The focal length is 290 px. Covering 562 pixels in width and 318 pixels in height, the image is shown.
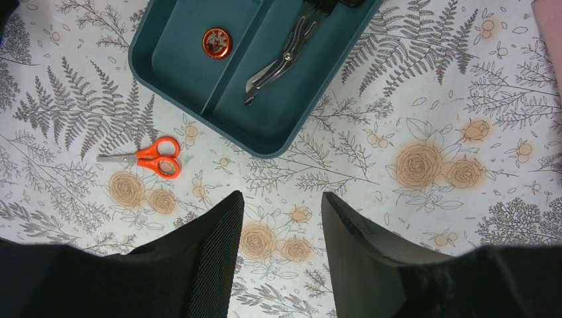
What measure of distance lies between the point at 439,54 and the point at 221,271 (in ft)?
0.787

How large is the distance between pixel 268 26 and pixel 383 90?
113mm

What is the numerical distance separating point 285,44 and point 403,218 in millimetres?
193

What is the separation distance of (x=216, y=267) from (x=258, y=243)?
0.690ft

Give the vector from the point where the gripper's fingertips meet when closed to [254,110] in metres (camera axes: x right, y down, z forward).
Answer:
(-0.026, -0.066, 0.113)

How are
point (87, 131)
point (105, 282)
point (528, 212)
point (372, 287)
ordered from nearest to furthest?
point (105, 282) < point (372, 287) < point (528, 212) < point (87, 131)

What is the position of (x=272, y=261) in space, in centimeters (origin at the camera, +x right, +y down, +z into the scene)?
(-1.2, 10.3, 29.8)

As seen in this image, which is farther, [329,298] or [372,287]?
[329,298]

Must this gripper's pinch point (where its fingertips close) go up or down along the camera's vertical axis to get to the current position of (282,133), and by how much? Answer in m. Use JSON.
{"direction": "up", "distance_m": 0.045}

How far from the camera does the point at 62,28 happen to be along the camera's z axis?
26.7 centimetres

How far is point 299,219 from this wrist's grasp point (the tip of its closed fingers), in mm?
140

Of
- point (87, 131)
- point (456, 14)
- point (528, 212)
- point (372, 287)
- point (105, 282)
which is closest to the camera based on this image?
point (105, 282)

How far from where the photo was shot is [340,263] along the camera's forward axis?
0.102 meters

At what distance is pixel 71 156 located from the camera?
11.71 inches

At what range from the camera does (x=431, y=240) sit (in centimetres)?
27.3

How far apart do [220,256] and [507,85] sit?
26.7 cm

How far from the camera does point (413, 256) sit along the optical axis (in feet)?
0.213

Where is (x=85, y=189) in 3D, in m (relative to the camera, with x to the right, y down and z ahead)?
(-0.213, 0.029, 0.305)

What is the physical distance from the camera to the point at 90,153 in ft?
0.965

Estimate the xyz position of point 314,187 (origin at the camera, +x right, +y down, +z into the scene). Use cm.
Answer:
(2.9, 2.4, 27.4)

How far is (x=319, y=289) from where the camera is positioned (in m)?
0.299

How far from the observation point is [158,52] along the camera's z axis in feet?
0.854

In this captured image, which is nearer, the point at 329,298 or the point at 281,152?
the point at 281,152

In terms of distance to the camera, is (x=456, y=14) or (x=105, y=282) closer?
(x=105, y=282)

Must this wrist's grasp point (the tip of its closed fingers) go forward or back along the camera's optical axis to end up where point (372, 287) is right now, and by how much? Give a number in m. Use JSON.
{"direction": "back", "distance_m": 0.084}

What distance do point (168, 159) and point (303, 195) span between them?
5.36 inches

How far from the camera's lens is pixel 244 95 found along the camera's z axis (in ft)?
0.841
